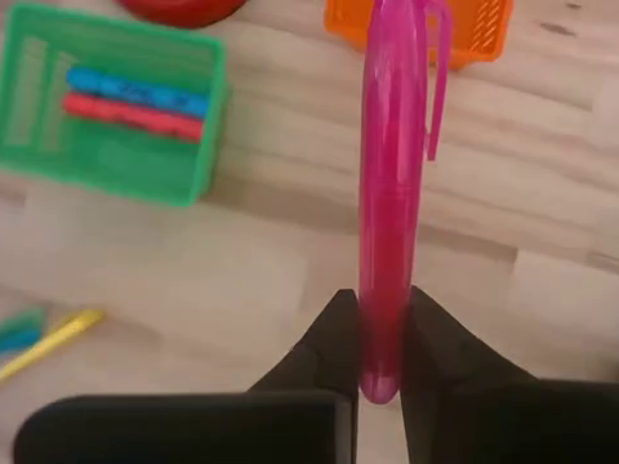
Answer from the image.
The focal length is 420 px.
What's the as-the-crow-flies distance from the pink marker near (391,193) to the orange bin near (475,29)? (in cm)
27
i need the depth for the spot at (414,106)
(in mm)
79
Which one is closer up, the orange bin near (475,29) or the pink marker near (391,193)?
pink marker
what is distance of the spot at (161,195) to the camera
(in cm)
29
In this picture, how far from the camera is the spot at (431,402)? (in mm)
66
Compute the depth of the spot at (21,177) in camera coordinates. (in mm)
357
